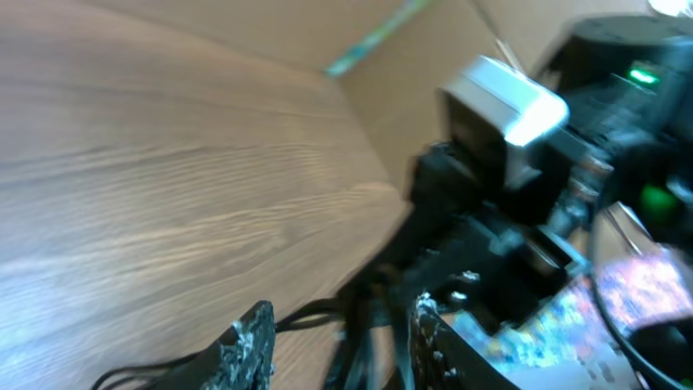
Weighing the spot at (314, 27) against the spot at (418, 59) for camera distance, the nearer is the spot at (314, 27).
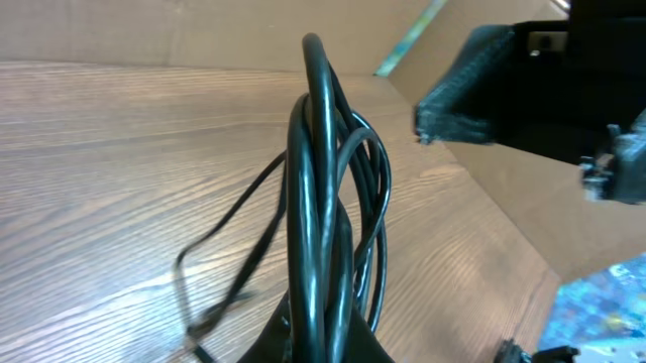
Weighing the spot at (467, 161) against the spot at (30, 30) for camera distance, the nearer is the spot at (30, 30).
